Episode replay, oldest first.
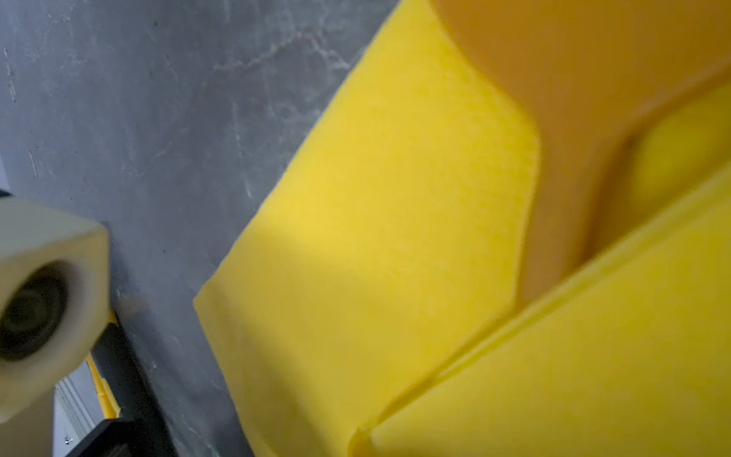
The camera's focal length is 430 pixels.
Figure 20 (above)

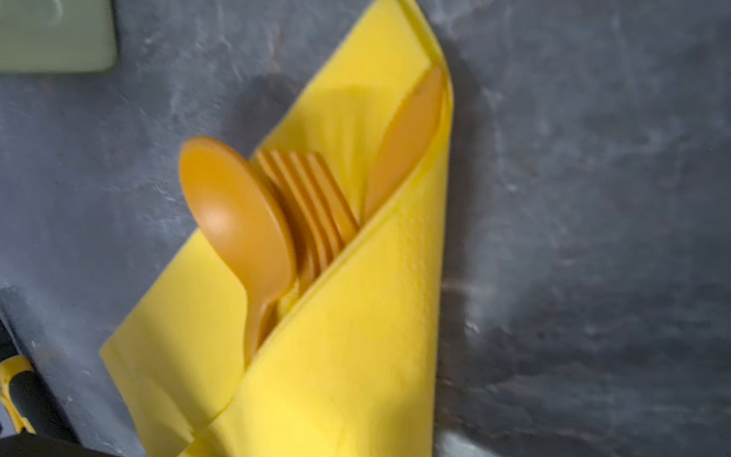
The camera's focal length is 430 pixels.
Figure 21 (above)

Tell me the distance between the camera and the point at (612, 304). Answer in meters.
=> 0.079 meters
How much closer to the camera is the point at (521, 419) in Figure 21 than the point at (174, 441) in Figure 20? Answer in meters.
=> 0.114 meters
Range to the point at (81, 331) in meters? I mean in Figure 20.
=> 0.090 meters
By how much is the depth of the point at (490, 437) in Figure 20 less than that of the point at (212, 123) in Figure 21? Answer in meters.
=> 0.061 meters
